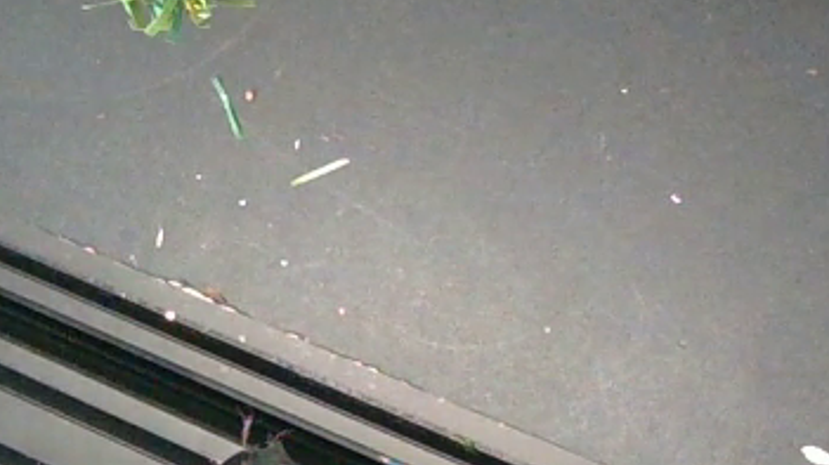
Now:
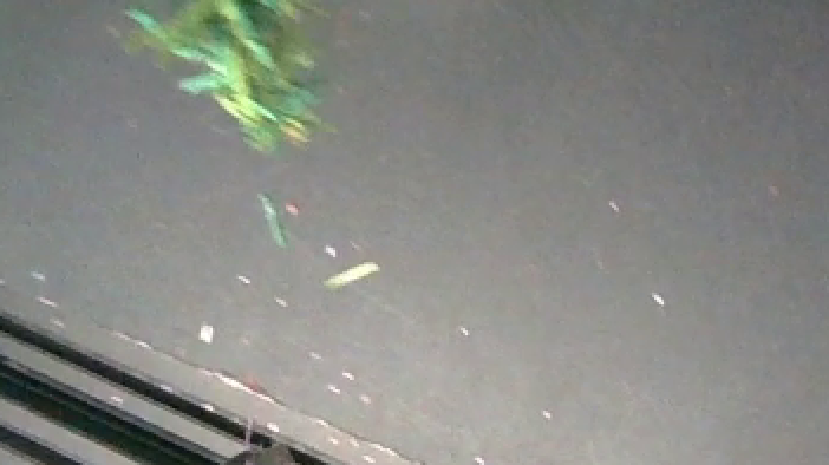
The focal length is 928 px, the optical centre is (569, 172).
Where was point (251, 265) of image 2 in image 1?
[205, 160]
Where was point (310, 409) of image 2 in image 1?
[281, 322]
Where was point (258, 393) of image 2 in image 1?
[221, 303]
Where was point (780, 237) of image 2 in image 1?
[819, 127]
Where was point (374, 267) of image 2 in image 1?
[347, 164]
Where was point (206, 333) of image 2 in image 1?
[159, 238]
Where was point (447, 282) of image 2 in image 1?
[431, 179]
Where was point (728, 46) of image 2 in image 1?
out of view
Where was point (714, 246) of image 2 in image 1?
[741, 138]
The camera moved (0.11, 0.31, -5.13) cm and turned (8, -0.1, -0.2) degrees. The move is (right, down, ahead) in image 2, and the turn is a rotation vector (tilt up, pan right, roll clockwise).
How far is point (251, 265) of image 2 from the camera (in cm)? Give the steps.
Match in image 1: (205, 160)
Lens distortion: small
Corrected for the turn = (205, 160) rotated by (-8, 0.1, 0.2) degrees = (204, 289)
Shift in x = 204 - 251 = -47 px
Pixels from centre = 204 - 569 = -365 px
Depth = (focal length × move right - pixels from centre × move ahead) / shift = (928 × 0.11 - (-365) × (-5.13)) / (-47) = (102.08 - 1872.45) / (-47) = -1770.37 / (-47) = 37.7 cm
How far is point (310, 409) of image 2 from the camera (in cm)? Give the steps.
Match in image 1: (281, 322)
Lens distortion: small
Corrected for the turn = (281, 322) rotated by (-8, 0.1, 0.2) degrees = (272, 458)
Shift in y = 458 - 409 = 49 px
Pixels from centre = 458 - 172 = 286 px
Depth = (focal length × move down - pixels from centre × move ahead) / shift = (928 × 0.31 - 286 × (-5.13)) / 49 = (287.68 - (-1467.18)) / 49 = 1754.86 / 49 = 35.8 cm
